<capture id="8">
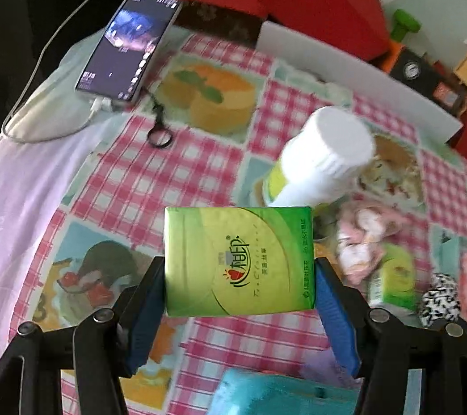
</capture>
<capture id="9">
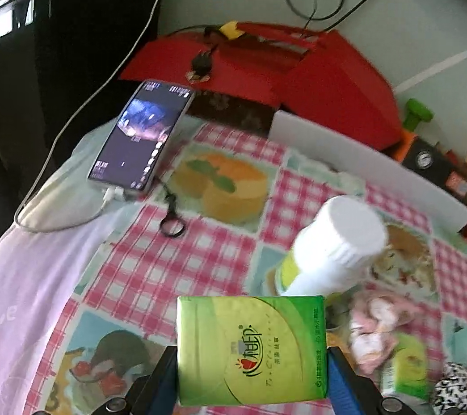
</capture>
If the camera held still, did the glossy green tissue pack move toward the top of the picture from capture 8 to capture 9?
No.
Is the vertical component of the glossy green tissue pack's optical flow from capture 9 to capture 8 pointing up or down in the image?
Up.
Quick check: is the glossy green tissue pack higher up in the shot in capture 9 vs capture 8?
No.
